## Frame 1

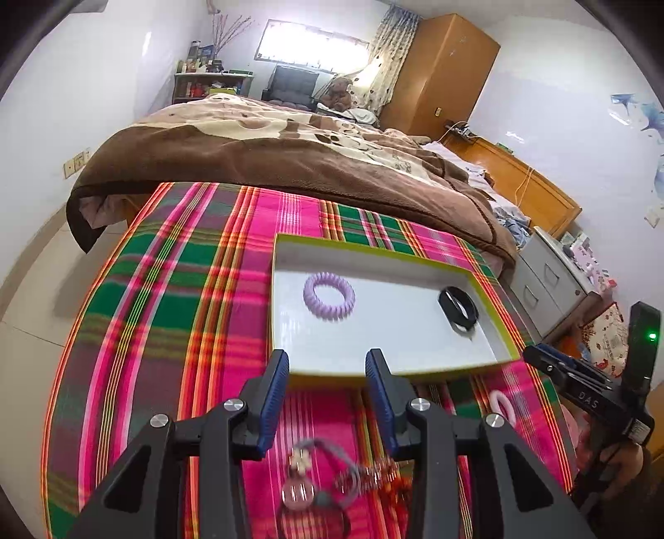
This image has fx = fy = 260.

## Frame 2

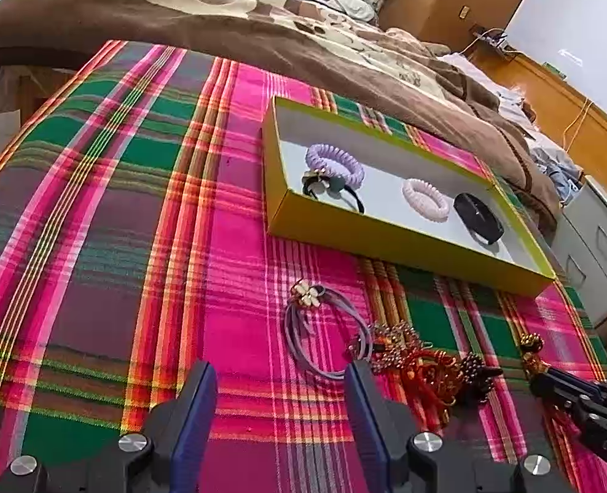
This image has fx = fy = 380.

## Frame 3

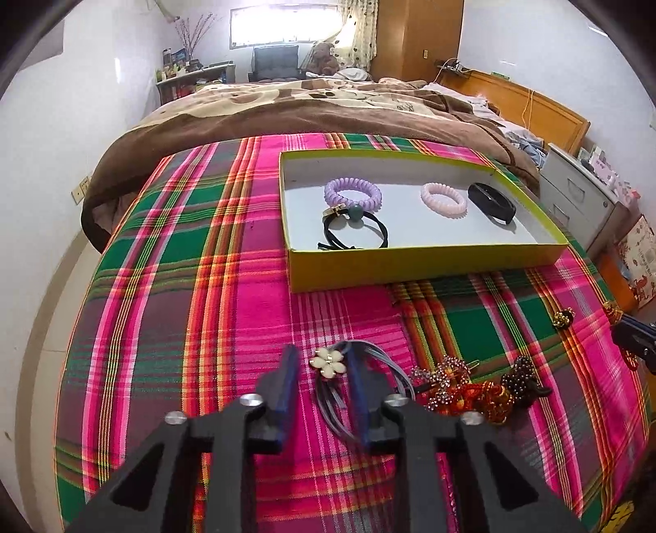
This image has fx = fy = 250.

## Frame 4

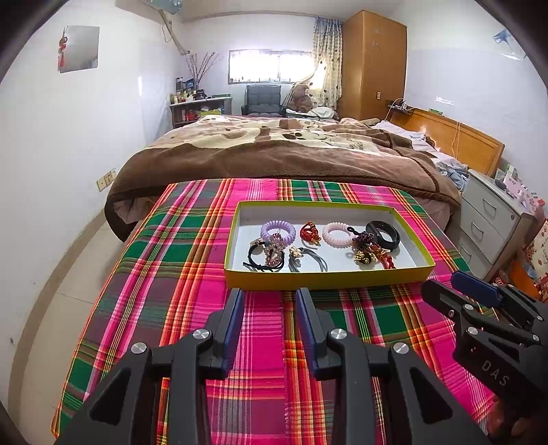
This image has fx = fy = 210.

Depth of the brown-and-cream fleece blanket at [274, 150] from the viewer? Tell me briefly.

Roughly 0.829 meters from the viewpoint.

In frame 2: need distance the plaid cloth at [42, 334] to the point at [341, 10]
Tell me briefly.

~2.786 meters

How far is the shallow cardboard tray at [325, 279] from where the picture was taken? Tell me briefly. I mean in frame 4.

Around 0.225 meters.

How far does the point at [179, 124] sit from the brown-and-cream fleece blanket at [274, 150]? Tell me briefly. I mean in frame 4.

2.180 meters or so.

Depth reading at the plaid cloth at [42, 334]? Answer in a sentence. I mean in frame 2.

It's 0.128 meters away.

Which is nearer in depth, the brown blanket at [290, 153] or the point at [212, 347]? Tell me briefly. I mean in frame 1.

The point at [212, 347], I think.

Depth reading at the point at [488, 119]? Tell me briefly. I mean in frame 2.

1.263 meters or so.

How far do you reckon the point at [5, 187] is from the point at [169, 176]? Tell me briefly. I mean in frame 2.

Estimated: 0.107 meters.

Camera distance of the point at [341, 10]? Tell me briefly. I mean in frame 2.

Somewhere near 2.288 meters.

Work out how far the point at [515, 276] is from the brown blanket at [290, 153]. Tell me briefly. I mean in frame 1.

About 1.073 meters apart.

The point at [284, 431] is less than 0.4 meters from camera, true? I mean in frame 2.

yes

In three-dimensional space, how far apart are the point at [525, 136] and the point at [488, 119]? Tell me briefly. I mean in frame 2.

Around 0.220 meters, point to point.

